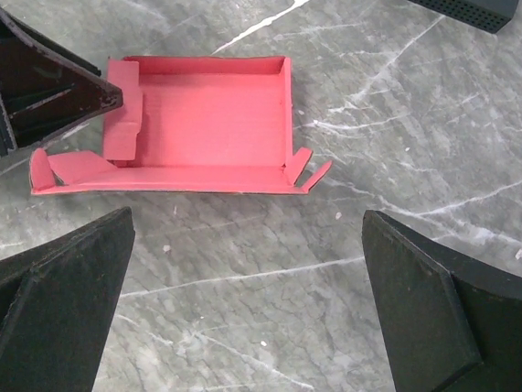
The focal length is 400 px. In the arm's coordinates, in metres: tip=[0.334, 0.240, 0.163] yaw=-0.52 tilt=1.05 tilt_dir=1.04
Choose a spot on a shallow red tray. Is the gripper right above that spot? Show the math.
Shallow red tray: pixel (197, 137)
Going straight down, the gripper lands at: (256, 231)
Error right in the picture ≈ -0.046 m
Error up in the picture ≈ 0.072 m
Picture right, in the arm's axes = (cos(yaw), sin(yaw)) = (cos(-0.52), sin(-0.52)) = (0.868, -0.497)
Picture up, in the arm's axes = (-sin(yaw), cos(yaw)) = (0.497, 0.868)
Move = error right × picture right + error up × picture up = -0.046 × (0.868, -0.497) + 0.072 × (0.497, 0.868) = (-0.004, 0.085) m
Target = tip + move = (0.334, 0.240) + (-0.004, 0.085) = (0.330, 0.325) m
Length of the move = √((-0.004)² + 0.085²) = 0.085 m
Lined up (within 0.02 m)? 0.085 ≥ 0.02, so no
